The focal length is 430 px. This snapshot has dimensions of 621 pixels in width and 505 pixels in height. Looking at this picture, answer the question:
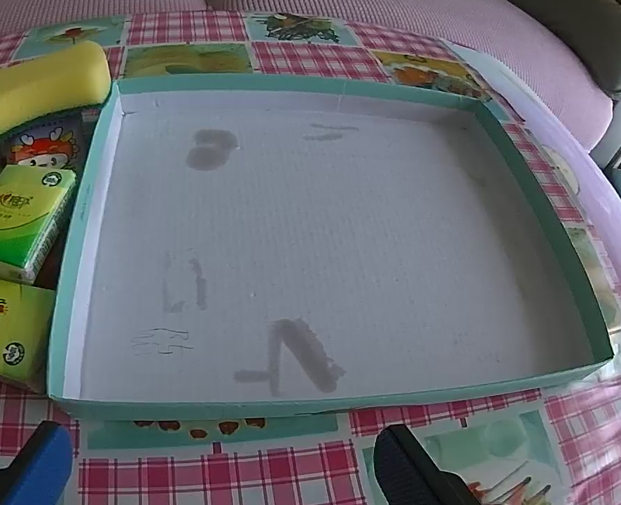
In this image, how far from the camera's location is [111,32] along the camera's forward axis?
373 mm

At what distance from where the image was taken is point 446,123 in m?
0.341

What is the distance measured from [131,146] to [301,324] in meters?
0.166

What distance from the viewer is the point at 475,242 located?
0.262 meters

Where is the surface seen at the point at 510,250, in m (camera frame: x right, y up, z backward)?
(0.134, 0.005, -0.265)

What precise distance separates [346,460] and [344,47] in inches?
15.33

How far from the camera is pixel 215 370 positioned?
18.4cm

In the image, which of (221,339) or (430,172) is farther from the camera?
(430,172)

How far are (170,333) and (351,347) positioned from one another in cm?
8.7

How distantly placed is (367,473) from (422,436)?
3.4 centimetres

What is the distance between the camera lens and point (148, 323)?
19.2 cm

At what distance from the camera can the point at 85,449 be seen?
151 mm

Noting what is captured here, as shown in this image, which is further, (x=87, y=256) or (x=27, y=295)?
(x=87, y=256)

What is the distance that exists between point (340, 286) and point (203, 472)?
114 millimetres

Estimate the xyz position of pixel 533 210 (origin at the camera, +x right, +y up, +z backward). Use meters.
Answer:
(0.161, 0.034, -0.278)

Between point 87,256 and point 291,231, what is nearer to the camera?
point 87,256

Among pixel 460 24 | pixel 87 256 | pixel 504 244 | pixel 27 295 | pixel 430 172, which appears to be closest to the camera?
pixel 27 295

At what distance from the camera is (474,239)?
0.866 feet

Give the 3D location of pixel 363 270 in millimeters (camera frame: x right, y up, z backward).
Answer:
(29, -9, -233)

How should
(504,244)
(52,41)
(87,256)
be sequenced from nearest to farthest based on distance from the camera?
1. (87,256)
2. (504,244)
3. (52,41)

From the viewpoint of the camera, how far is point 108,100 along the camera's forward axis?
0.242 meters

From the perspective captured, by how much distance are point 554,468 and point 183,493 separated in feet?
0.633

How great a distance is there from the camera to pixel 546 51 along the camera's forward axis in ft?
2.161
